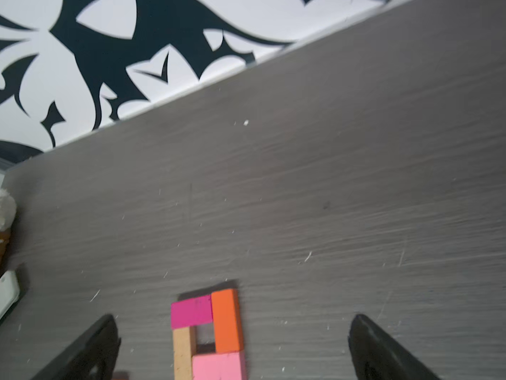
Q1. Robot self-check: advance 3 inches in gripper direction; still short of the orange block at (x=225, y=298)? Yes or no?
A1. Yes

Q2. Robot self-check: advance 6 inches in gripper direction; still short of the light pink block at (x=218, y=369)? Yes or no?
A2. No

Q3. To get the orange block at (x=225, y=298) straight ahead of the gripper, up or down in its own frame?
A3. down

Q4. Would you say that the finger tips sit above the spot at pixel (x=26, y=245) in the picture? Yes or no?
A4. No

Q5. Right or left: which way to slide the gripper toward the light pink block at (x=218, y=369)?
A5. left

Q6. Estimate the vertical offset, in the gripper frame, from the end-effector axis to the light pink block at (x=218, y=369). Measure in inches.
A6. down by 7.7

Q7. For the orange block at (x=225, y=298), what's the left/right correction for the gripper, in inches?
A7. left by 0.7

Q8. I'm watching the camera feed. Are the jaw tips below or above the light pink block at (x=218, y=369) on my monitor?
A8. Above

